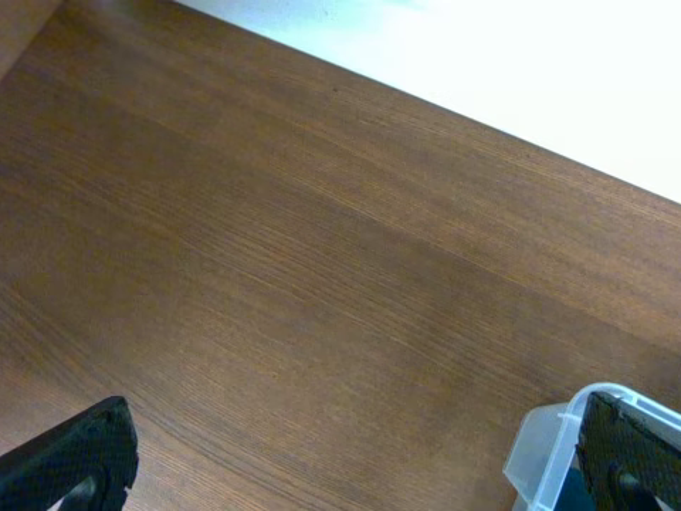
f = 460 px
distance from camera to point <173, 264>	46 cm
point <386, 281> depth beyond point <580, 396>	16 cm
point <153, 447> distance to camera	42 cm
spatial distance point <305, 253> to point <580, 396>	27 cm
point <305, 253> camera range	46 cm
